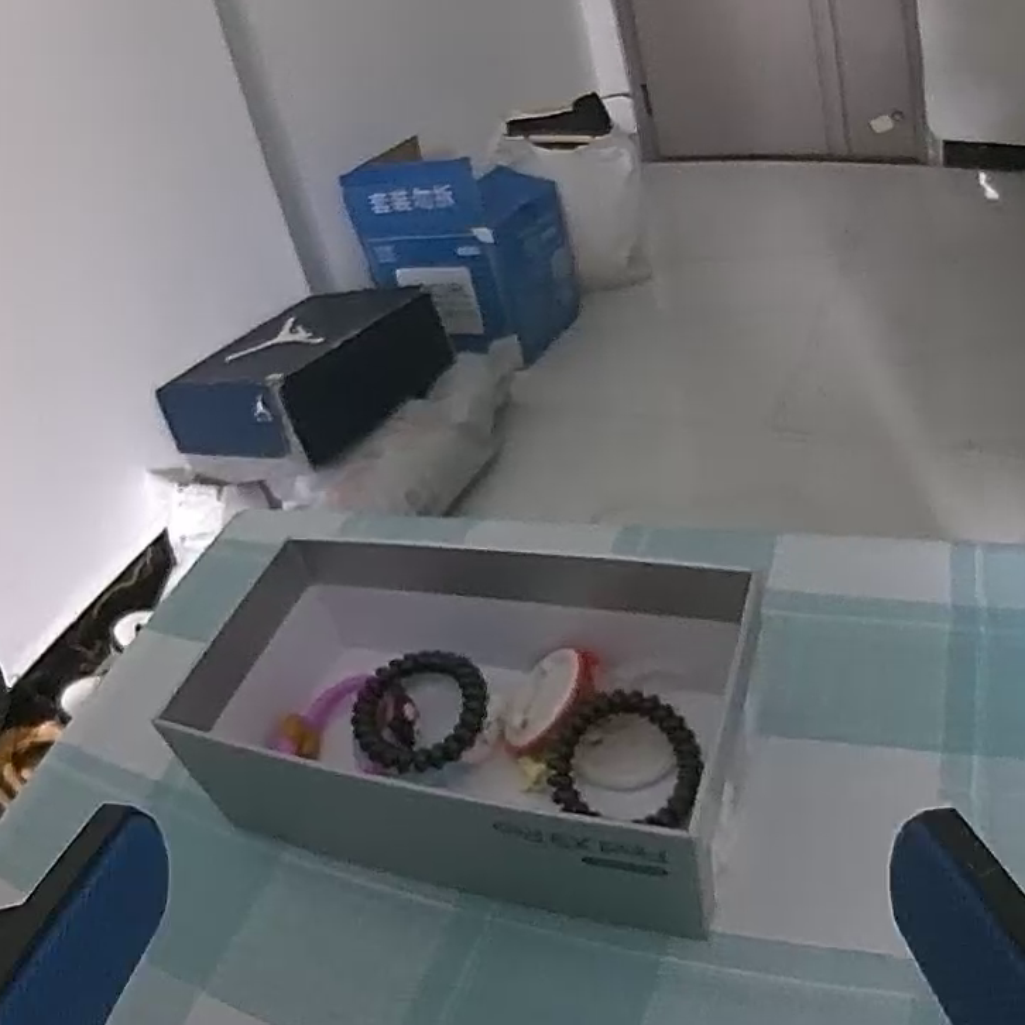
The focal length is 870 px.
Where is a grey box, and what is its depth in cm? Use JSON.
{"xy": [325, 609], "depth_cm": 34.4}
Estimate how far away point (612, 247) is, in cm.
156.6
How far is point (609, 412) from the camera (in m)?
1.293
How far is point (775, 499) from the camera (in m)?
1.066
